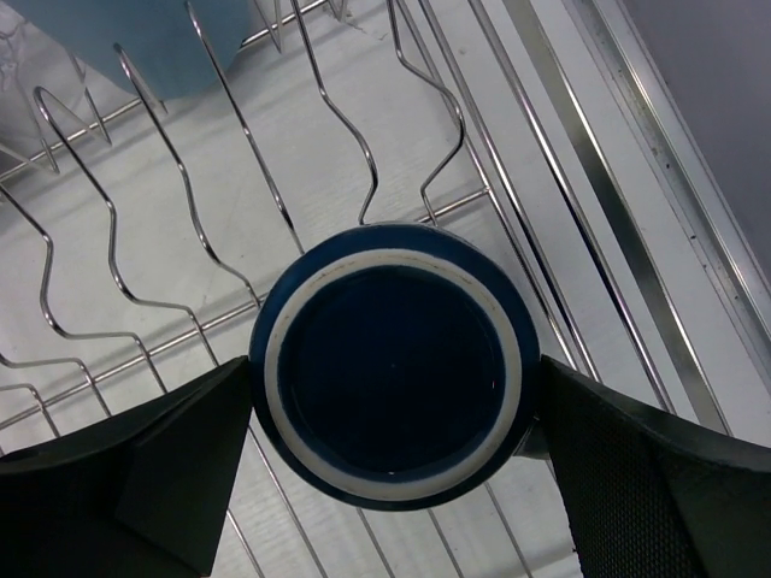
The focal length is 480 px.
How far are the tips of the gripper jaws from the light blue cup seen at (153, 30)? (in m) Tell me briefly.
0.145 m away.
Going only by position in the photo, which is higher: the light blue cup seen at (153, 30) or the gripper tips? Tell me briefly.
The light blue cup seen at (153, 30) is higher in the photo.
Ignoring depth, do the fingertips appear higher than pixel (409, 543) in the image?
Yes.
